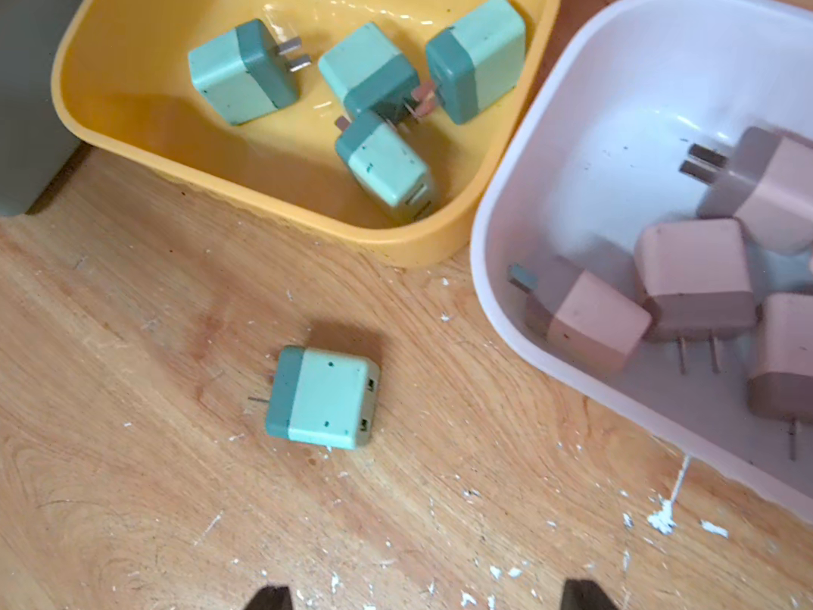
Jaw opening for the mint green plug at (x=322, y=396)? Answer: The physical width of the mint green plug at (x=322, y=396) comes out to 4.9 centimeters.
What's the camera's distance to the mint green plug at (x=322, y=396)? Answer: The mint green plug at (x=322, y=396) is at a depth of 23.7 centimeters.
